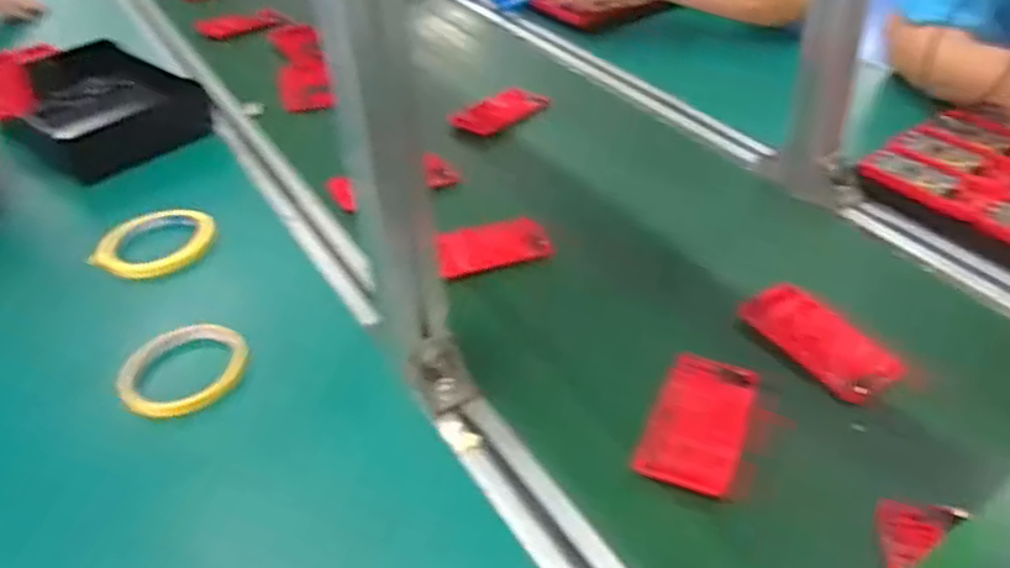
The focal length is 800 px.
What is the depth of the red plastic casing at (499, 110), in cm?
96.2
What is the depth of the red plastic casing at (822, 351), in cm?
63.4
